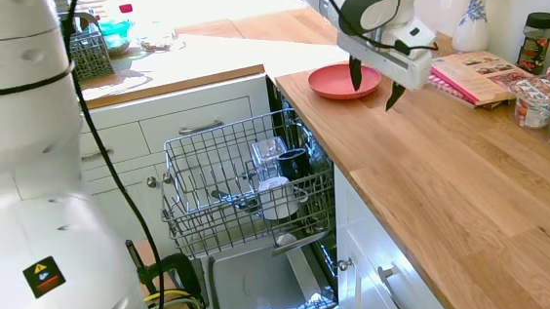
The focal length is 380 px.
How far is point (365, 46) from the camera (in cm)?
70.4
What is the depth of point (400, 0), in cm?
55.0
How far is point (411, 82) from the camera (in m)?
0.67
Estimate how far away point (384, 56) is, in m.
0.68
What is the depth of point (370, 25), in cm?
54.7
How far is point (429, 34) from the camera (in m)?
0.63
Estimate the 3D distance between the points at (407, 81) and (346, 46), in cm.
14.4
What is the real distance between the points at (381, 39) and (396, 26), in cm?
3.2
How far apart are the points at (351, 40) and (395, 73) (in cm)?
10.9
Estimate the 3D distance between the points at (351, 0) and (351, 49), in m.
0.22
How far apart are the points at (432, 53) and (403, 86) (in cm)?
8.2
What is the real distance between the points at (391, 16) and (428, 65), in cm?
13.2
